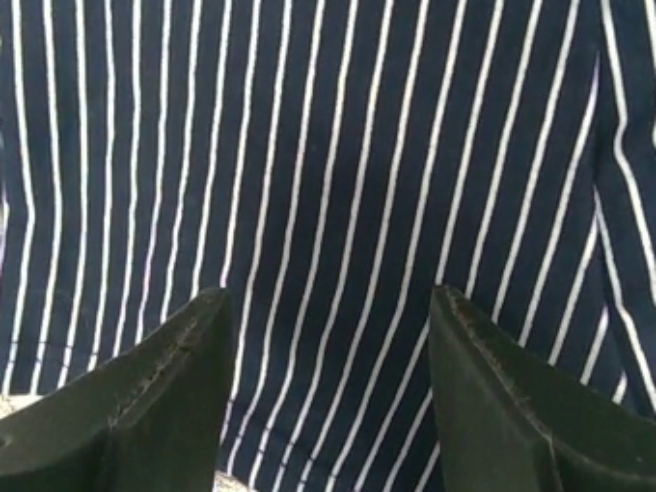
For alignment with the striped cloth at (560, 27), is a left correction of the hand required?
Answer:
no
